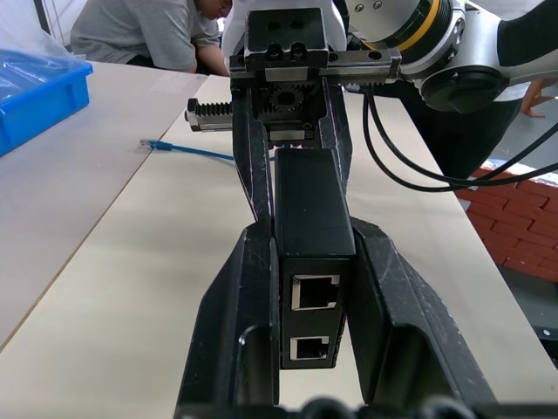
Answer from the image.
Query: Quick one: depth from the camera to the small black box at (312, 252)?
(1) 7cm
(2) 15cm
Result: (1)
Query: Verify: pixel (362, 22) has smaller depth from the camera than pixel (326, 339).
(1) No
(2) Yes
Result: (1)
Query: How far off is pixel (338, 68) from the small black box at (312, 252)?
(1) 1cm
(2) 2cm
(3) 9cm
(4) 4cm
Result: (3)
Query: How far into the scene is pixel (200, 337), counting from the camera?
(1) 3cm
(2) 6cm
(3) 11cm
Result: (2)
